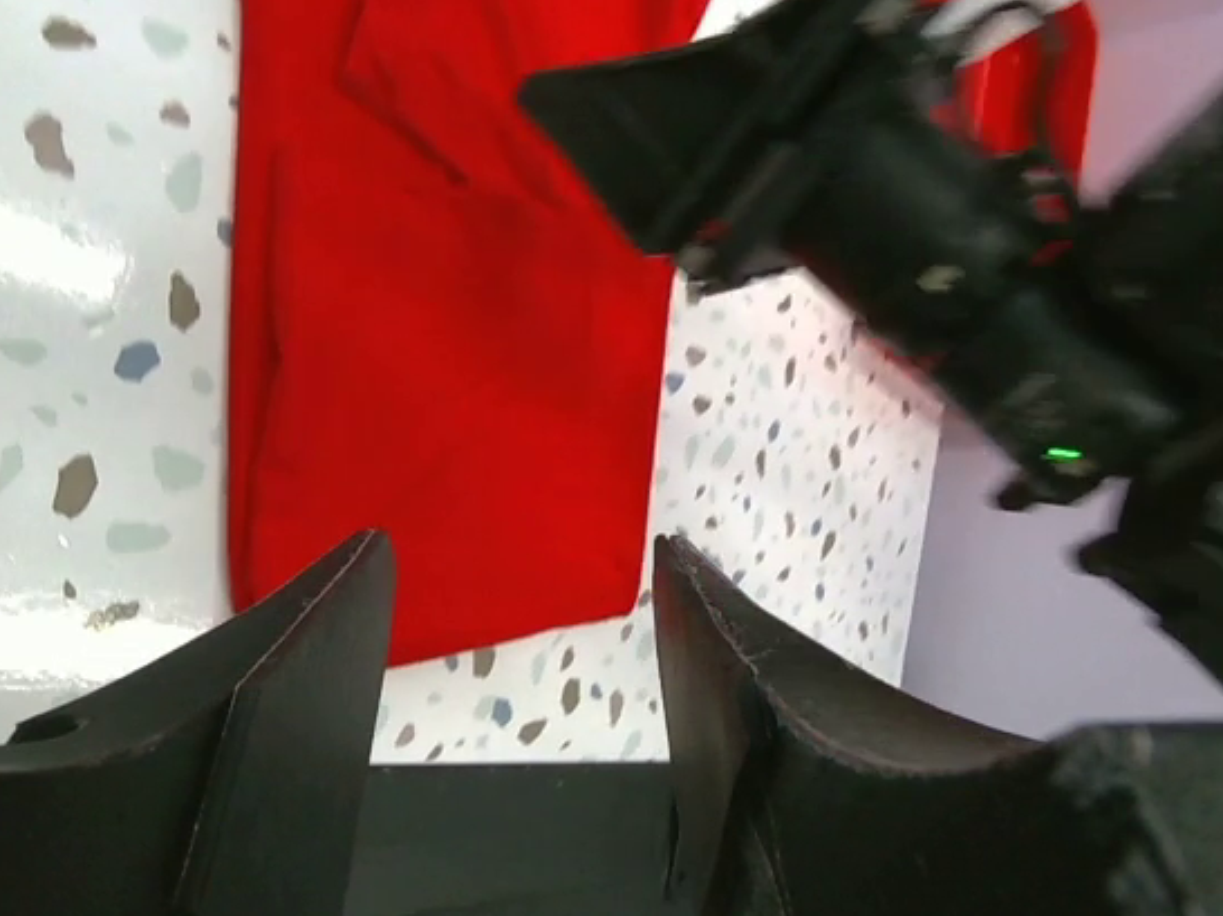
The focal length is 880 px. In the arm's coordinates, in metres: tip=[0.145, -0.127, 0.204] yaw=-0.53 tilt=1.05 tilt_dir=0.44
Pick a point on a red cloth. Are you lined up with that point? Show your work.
Red cloth: pixel (446, 325)
Where the gripper would land, going straight down: (110, 468)
Error right in the image ≈ 0.135 m
Error up in the image ≈ 0.054 m
Image right, in the arm's axes = (cos(yaw), sin(yaw)) = (cos(-0.53), sin(-0.53)) = (0.863, -0.506)
Image up, in the arm's axes = (-sin(yaw), cos(yaw)) = (0.506, 0.863)
Move = error right × image right + error up × image up = 0.135 × (0.863, -0.506) + 0.054 × (0.506, 0.863) = (0.144, -0.022) m
Target = tip + move = (0.145, -0.127) + (0.144, -0.022) = (0.289, -0.149) m
Length of the move = √(0.144² + (-0.022)²) = 0.146 m
Lined up (within 0.02 m)? 0.146 ≥ 0.02, so no
